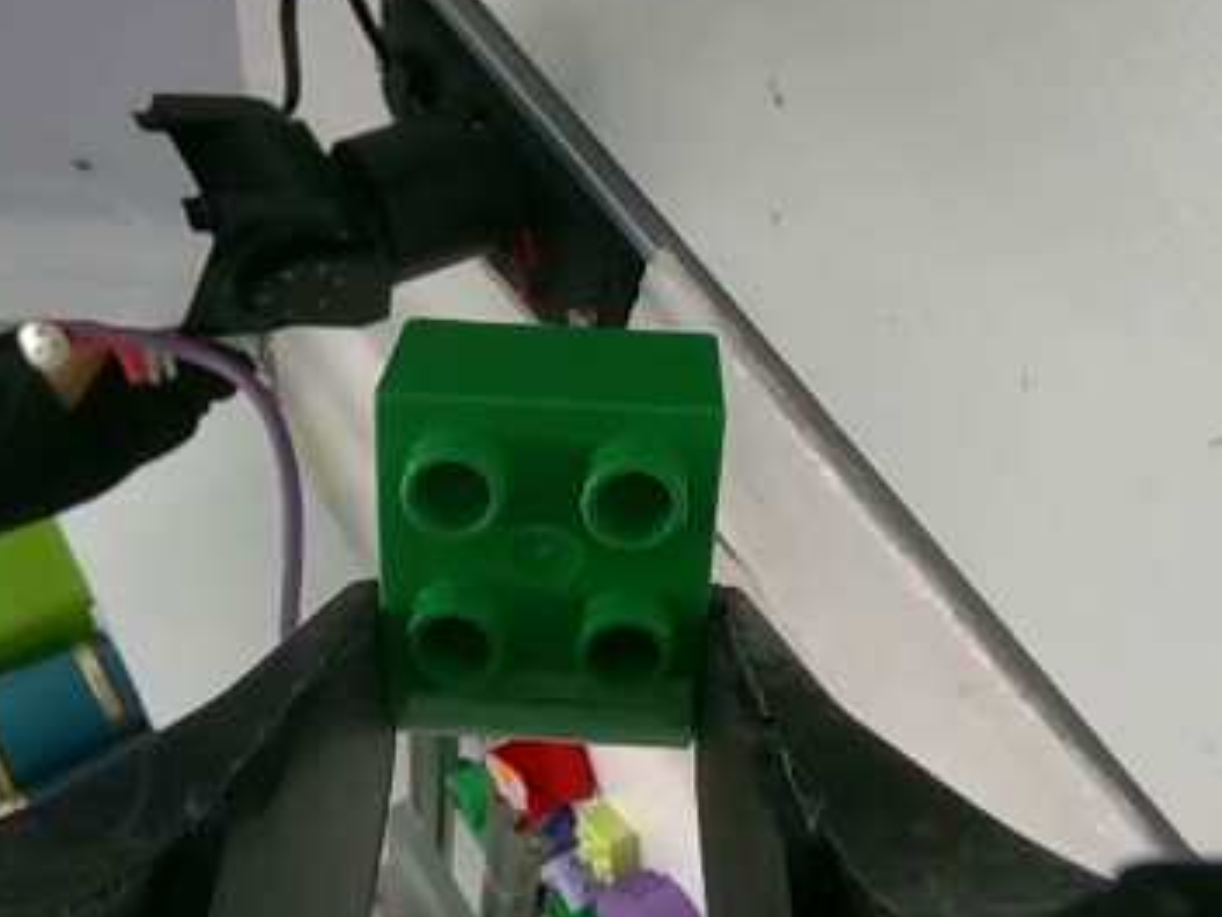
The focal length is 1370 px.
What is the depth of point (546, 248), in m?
0.542
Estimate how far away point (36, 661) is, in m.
2.697
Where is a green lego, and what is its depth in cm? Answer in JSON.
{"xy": [550, 456], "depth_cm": 12.8}
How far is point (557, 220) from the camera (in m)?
0.528
